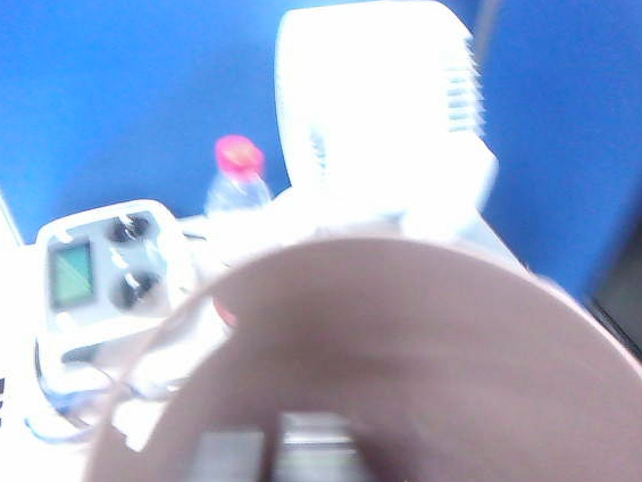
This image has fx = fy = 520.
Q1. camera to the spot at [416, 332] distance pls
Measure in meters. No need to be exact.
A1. 0.27 meters

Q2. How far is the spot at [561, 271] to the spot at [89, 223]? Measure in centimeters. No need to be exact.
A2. 54 centimeters

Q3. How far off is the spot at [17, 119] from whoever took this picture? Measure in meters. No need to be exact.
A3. 0.54 meters

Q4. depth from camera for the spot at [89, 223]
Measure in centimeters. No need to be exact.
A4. 61 centimeters

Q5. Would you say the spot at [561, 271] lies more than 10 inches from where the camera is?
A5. yep

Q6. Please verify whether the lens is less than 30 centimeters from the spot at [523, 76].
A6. nope

